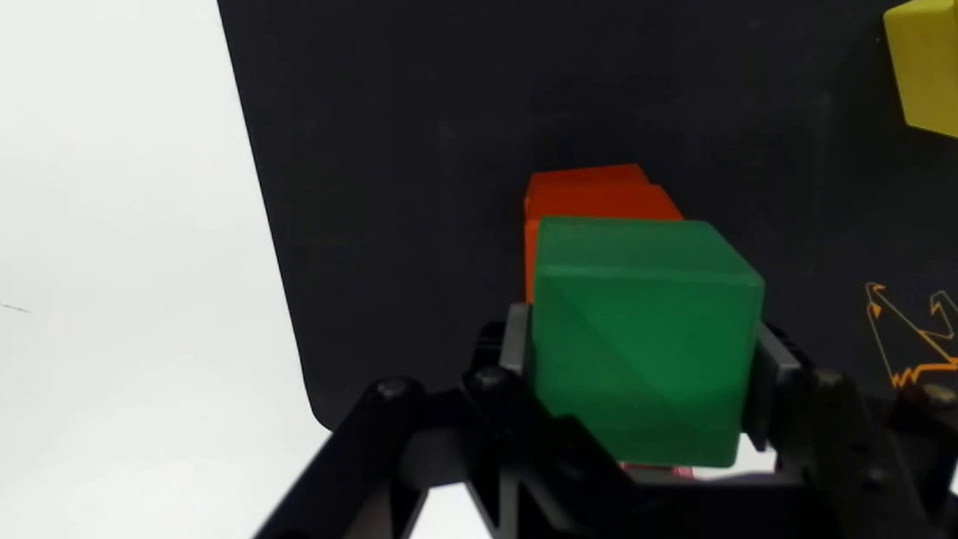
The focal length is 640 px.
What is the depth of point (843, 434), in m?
0.10
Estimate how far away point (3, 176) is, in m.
0.33
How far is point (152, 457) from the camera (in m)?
0.40
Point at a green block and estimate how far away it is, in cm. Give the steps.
Pixel: (643, 301)
Opposite edges: (531, 334), (755, 347)
Size in the image = √((755 - 531)² + (347 - 334)²) = 224 px
Actual size ≈ 5.1 cm
Distance = focal length × actual size / size in the image = 640 × 5.1 / 224 = 14.6 cm
